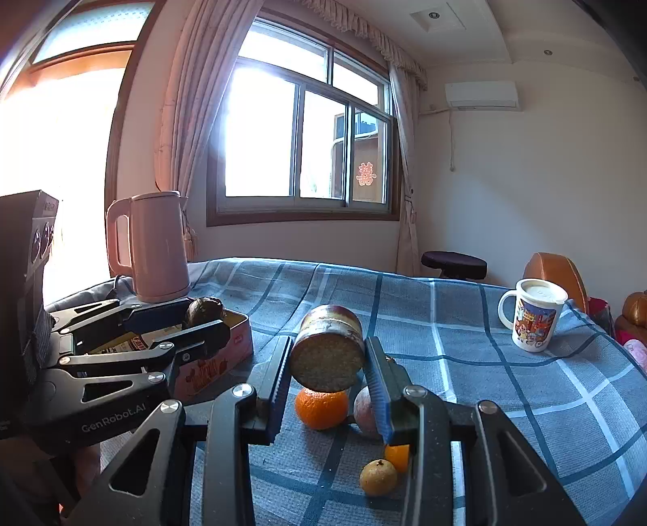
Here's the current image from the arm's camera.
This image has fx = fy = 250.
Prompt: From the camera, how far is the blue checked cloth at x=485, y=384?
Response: About 23.3 cm.

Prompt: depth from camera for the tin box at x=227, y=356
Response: Depth: 26.0 cm.

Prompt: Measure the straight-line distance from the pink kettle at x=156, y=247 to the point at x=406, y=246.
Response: They're about 229.0 cm apart.

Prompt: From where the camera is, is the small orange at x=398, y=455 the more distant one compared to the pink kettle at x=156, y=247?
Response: no

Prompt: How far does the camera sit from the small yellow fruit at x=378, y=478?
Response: Approximately 12.3 cm.

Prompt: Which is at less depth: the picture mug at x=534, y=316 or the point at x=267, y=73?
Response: It's the picture mug at x=534, y=316.

